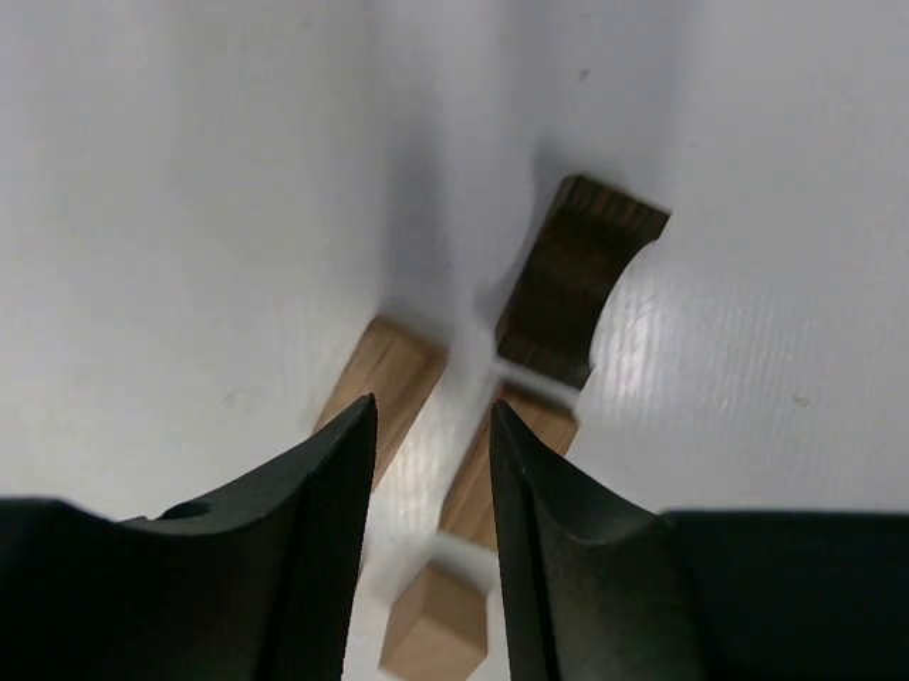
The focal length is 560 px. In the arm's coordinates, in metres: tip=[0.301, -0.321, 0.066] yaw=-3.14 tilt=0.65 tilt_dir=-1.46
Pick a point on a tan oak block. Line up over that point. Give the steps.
Tan oak block: at (433, 641)
Spot straight below the gripper: (448, 360)
Offset right in the image ≈ -0.002 m
Offset up in the image ≈ -0.099 m
Image right, in the arm's axes = (cos(yaw), sin(yaw)) = (cos(-3.14), sin(-3.14)) = (-1.000, -0.002)
Image up, in the arm's axes = (-sin(yaw), cos(yaw)) = (0.002, -1.000)
Move = offset right · image right + offset up · image up = -0.002 · (-1.000, -0.002) + (-0.099) · (0.002, -1.000) = (0.002, 0.099) m
Target = tip + move = (0.301, -0.321) + (0.002, 0.099) = (0.303, -0.222) m
Length of the move = √(0.002² + 0.099²) = 0.099 m
Lined up before moving (within 0.02 m)? 0.099 ≥ 0.02, so no
